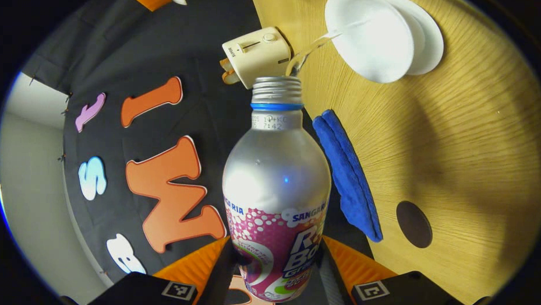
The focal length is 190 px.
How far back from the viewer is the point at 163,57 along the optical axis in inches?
19.83

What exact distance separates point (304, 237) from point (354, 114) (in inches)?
9.46

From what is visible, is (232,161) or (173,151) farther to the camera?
(173,151)

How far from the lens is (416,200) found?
0.552 ft

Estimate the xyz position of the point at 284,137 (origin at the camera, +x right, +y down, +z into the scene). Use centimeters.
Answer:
(0.6, -0.8, 8.5)

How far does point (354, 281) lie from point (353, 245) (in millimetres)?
459

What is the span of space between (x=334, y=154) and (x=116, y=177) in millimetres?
733

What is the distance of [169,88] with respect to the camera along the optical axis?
53.4 centimetres

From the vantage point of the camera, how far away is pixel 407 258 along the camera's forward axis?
0.21 metres

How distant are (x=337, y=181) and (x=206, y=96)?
1.566 ft

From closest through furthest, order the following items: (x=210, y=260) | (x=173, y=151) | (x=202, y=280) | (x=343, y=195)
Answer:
(x=202, y=280) < (x=210, y=260) < (x=343, y=195) < (x=173, y=151)

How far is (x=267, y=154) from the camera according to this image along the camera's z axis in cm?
8.1

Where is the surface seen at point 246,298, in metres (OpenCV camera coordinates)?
(-0.073, 0.469, 0.371)

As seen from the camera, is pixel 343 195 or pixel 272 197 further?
pixel 343 195

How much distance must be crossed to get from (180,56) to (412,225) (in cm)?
77.8

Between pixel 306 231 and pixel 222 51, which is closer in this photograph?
pixel 306 231

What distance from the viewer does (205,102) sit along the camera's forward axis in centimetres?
54.5

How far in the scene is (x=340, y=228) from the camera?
0.44 meters

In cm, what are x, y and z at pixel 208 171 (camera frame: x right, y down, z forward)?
(-17.4, 6.0, 50.2)

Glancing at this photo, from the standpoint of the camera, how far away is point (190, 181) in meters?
0.49

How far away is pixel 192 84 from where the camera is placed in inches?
21.03

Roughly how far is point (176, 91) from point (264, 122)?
588 mm

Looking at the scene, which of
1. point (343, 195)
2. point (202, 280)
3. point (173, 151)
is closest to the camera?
point (202, 280)
